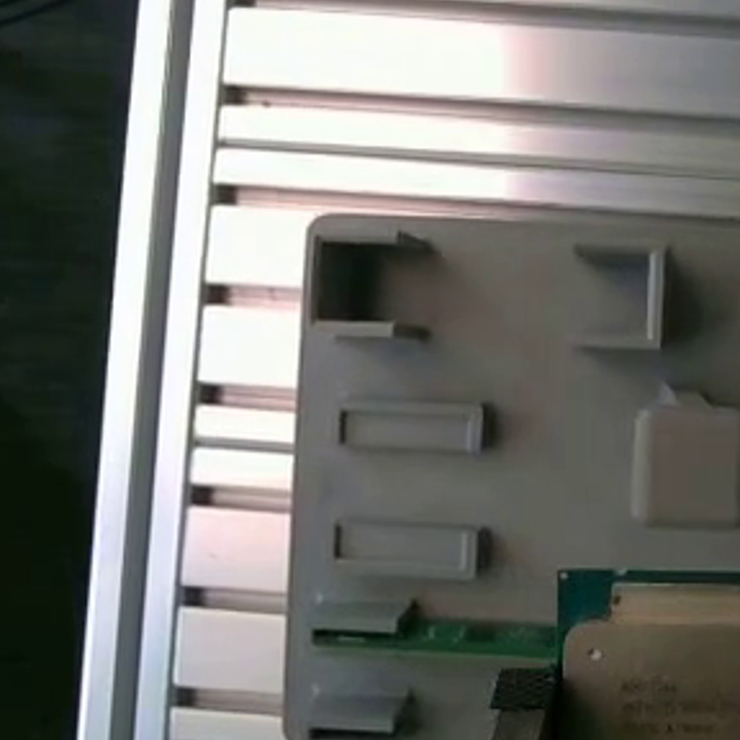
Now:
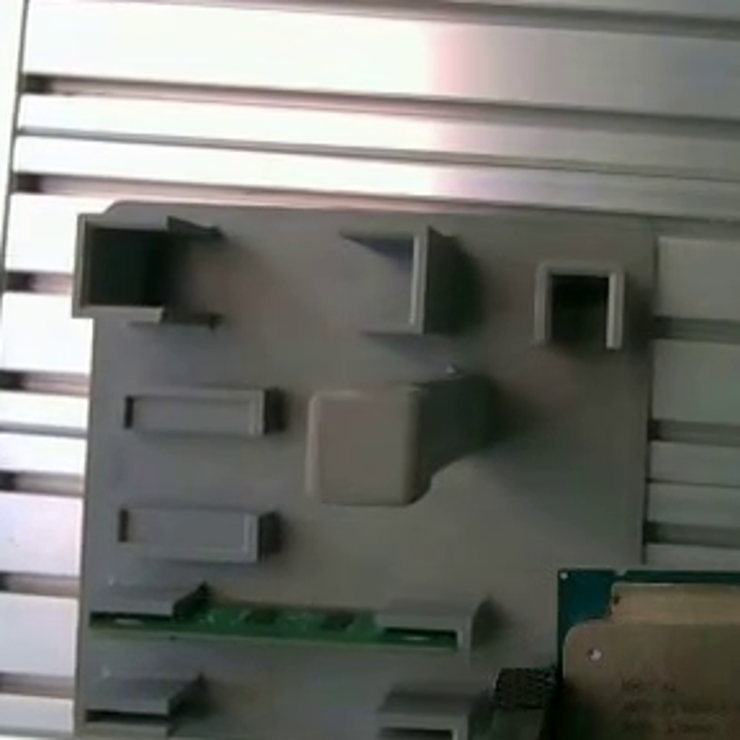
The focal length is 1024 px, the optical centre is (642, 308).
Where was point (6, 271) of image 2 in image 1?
[206, 283]
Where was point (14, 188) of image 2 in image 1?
[214, 200]
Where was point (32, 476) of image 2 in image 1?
[229, 491]
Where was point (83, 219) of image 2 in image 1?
[312, 232]
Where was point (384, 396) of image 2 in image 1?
[715, 418]
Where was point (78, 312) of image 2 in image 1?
[307, 326]
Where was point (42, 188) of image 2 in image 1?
[240, 200]
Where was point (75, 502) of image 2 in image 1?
[279, 517]
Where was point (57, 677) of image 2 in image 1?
[264, 693]
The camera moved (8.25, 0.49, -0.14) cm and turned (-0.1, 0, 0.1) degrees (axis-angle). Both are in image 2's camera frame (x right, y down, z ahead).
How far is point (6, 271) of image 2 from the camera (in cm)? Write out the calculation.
In image 1: (206, 283)
Lens distortion: too large to triangulate
Estimated depth ~ 40.8 cm
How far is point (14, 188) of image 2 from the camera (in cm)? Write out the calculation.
In image 1: (214, 200)
Lens distortion: too large to triangulate
Estimated depth ~ 40.9 cm
